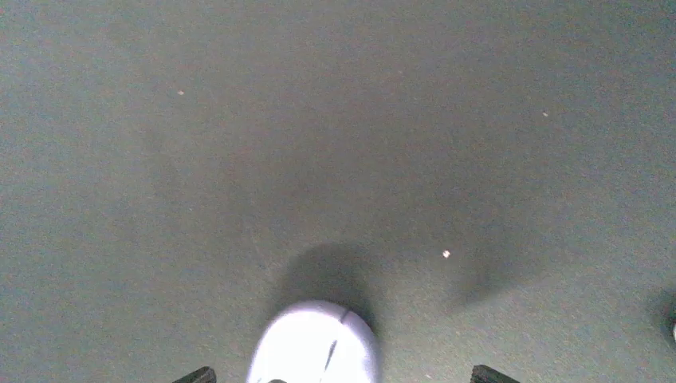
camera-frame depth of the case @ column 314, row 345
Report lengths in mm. 118 millimeters
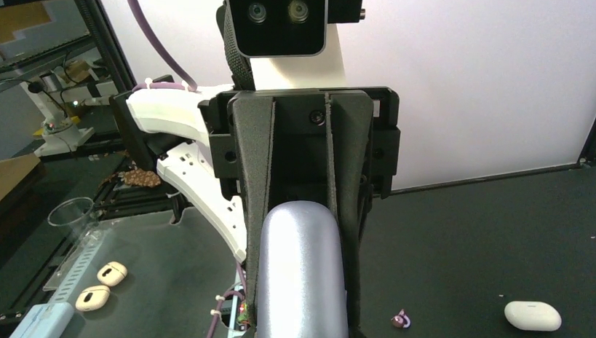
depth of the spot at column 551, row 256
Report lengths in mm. 537 millimeters
